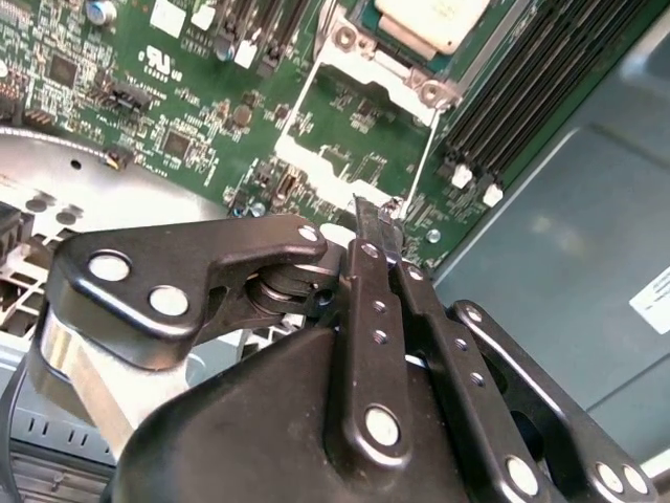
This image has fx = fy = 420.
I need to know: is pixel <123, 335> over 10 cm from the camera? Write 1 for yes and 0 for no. 0
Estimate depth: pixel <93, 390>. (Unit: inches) The depth of pixel <93, 390> is 2.6 in.
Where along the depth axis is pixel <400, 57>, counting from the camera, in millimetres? The distance between the lens and pixel <400, 57> is 186 mm.
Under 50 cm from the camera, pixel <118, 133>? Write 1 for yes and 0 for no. 1
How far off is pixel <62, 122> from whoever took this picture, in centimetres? The depth of pixel <62, 122> is 20.5 cm.
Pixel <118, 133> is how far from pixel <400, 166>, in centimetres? Taking depth into account, pixel <400, 166> and pixel <118, 133> are 14.5 cm apart.
